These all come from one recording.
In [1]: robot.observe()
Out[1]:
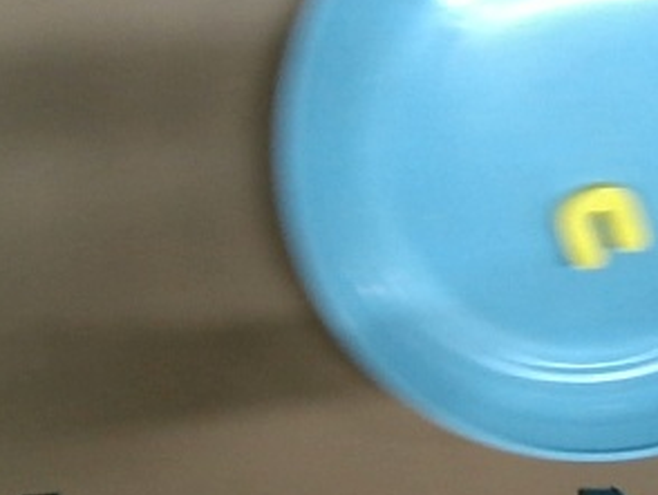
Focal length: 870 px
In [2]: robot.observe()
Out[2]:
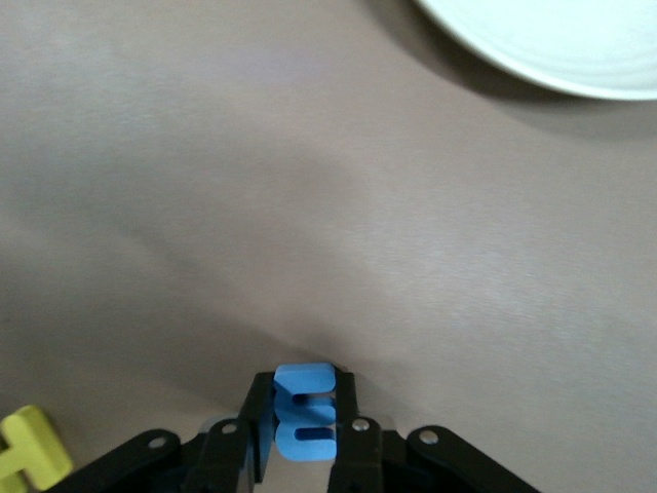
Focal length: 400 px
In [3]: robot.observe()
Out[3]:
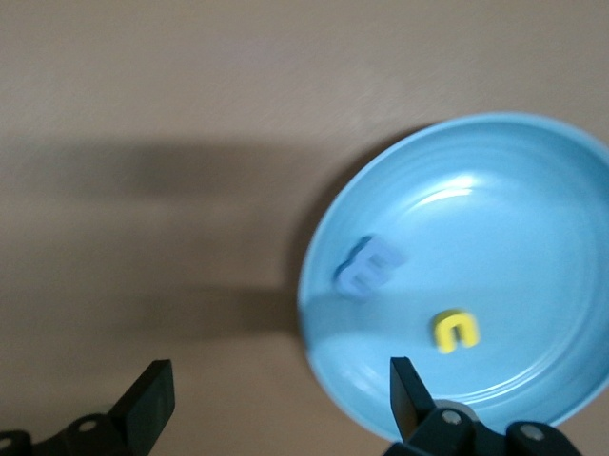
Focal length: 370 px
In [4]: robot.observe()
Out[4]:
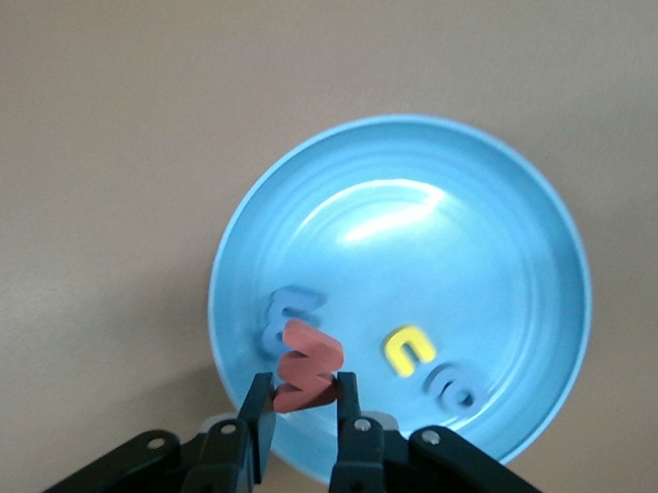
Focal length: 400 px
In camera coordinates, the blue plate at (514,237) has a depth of 0.219 m.
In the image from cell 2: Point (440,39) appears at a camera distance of 0.152 m.
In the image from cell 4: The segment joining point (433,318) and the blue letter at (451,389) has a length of 0.040 m.
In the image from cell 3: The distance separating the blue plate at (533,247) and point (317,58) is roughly 0.164 m.
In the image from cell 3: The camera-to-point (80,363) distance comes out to 0.224 m.
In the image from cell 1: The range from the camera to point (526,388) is 0.277 m.
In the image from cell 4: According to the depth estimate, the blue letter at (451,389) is 0.222 m from the camera.
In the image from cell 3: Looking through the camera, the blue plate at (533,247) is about 0.216 m away.
